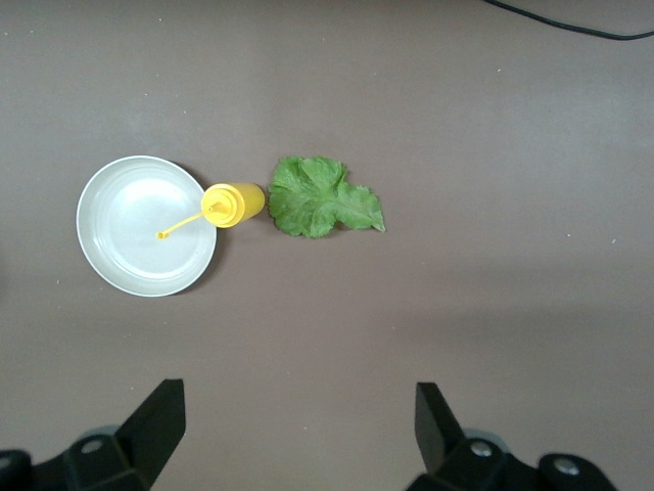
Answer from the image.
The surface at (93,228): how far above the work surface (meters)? 0.016
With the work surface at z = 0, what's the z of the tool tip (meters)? 0.412
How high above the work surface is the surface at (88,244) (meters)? 0.023
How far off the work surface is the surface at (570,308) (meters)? 0.000
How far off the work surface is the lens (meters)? 0.564
